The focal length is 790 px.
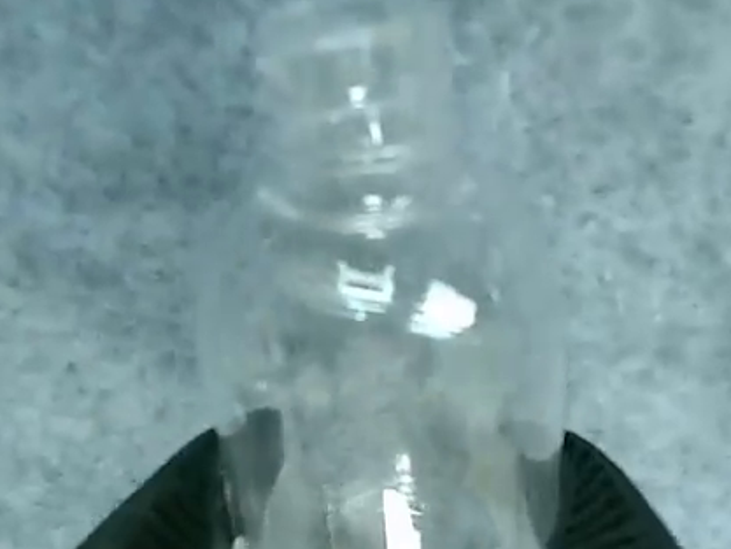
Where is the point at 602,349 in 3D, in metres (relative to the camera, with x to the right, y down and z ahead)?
(0.036, 0.012, 0.120)

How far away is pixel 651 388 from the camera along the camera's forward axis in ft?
0.400

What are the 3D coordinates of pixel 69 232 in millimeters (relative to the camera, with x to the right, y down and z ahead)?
(-44, -6, 119)

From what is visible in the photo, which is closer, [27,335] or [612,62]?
[612,62]

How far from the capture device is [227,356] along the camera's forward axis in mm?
120

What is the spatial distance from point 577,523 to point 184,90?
0.077m

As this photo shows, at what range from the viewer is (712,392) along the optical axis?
12.1 cm

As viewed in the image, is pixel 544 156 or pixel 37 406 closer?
pixel 544 156

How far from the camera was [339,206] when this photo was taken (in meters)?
0.107

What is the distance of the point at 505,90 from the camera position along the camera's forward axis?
4.16 inches

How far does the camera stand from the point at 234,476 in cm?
11.2

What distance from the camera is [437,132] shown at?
10.4cm

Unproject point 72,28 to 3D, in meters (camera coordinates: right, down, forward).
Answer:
(-0.039, -0.033, 0.107)

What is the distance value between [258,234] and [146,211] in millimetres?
17

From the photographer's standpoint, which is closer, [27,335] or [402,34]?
[402,34]

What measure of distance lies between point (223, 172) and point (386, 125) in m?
0.026

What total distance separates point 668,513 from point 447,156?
73 mm

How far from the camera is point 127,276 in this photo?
0.121 m

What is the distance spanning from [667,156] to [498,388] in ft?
0.132

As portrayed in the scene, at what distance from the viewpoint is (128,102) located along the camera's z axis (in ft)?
0.362

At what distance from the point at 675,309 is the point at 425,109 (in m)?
0.049
